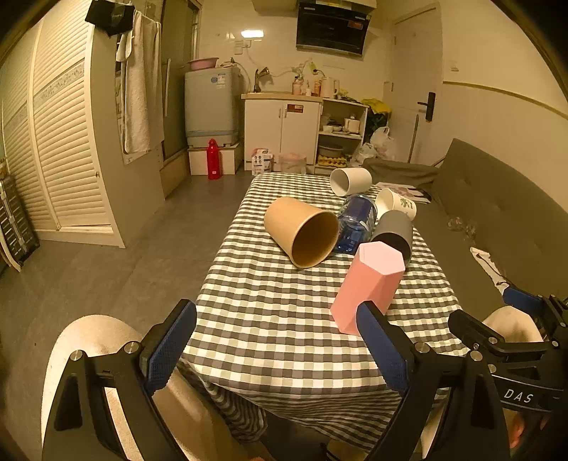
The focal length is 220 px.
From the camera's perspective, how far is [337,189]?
547mm

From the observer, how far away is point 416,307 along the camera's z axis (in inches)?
9.90

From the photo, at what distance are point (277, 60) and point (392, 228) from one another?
240.4 centimetres

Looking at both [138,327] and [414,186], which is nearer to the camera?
[138,327]

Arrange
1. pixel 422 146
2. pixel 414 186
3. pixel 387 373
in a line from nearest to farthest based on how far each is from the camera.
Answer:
pixel 387 373 → pixel 414 186 → pixel 422 146

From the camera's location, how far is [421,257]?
13.31 inches

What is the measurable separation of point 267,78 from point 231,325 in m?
2.471

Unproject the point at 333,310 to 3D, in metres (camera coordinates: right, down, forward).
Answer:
(0.069, 0.080, 0.245)

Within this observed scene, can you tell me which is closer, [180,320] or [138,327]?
[180,320]

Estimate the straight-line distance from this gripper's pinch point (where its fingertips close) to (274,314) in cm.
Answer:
12.6

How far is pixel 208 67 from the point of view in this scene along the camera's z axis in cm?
147.0

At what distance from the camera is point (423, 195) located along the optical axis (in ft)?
3.595

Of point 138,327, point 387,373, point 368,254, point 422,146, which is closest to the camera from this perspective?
point 387,373

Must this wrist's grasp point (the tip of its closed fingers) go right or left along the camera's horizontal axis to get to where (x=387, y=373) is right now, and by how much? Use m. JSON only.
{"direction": "right", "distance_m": 0.046}

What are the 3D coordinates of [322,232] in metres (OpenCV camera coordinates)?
(0.074, -0.016, 0.337)

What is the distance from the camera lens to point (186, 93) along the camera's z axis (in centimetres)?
153.5

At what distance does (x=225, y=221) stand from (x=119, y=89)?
3.581 ft

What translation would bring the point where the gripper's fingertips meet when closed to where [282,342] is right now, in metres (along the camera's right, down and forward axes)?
(0.007, 0.071, 0.086)

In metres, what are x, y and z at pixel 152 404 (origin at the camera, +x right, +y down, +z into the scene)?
(-0.038, 0.050, 0.045)

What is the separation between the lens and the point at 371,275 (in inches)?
7.20

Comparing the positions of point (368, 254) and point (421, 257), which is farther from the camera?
point (421, 257)

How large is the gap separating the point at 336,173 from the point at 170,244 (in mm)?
991

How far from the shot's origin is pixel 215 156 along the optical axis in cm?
183.3

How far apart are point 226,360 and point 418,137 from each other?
6.633 ft

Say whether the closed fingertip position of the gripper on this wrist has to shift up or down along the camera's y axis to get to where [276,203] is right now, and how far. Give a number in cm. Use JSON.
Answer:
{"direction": "up", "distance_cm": 9.4}

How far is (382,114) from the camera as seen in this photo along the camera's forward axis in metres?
1.787

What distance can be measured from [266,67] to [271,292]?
7.724 ft
